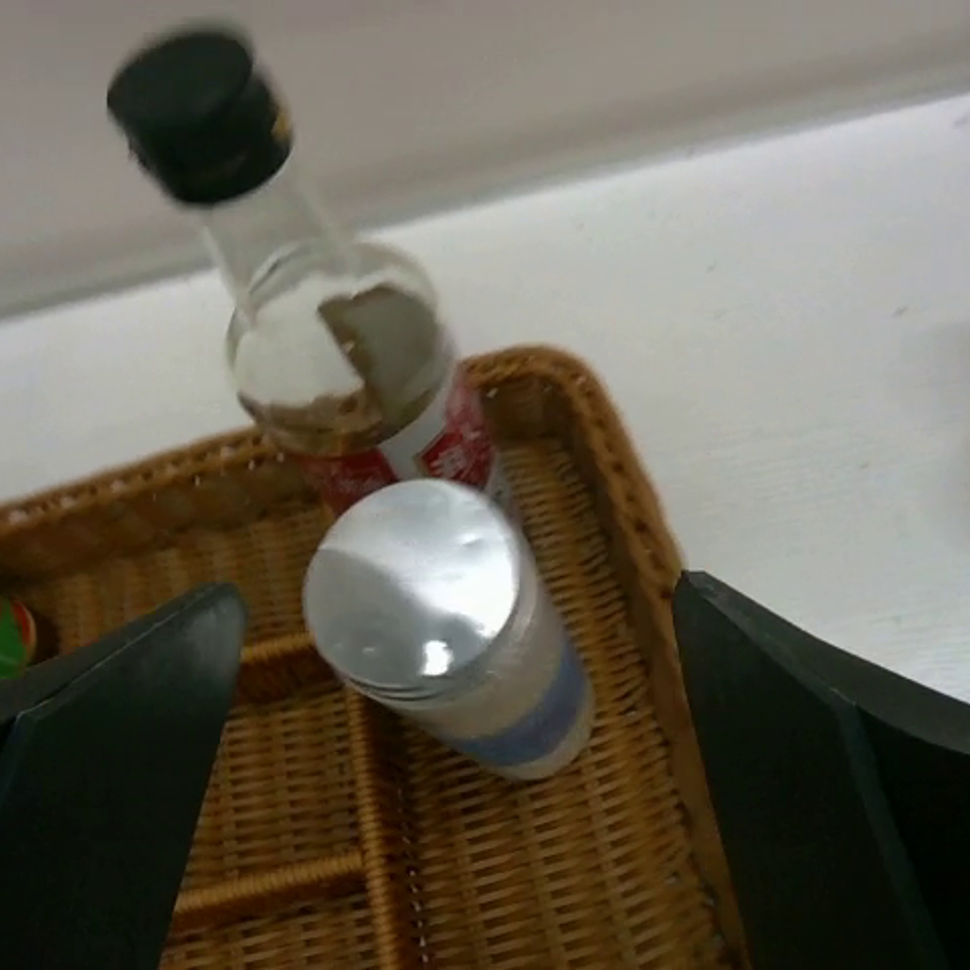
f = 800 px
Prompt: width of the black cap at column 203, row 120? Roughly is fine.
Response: ~3 cm

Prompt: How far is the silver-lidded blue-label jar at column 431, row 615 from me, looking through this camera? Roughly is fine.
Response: ~20 cm

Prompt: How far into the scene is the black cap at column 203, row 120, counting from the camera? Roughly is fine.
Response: ~15 cm

